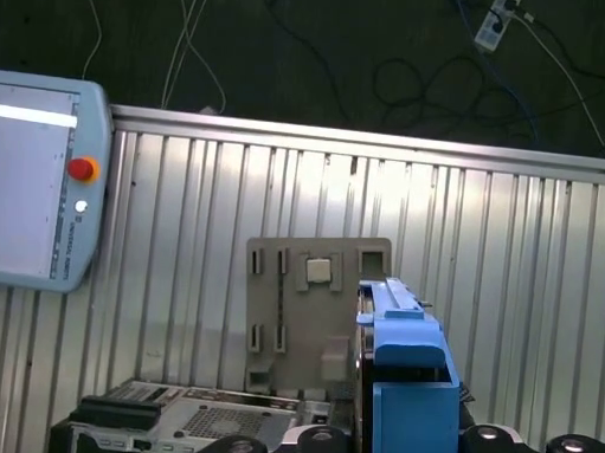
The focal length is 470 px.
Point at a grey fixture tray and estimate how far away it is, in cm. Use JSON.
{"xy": [274, 324], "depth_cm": 66.9}
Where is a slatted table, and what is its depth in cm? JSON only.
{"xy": [522, 288], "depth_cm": 68.8}
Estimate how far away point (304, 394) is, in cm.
67.8
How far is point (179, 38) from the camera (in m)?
1.55
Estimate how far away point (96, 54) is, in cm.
154.8
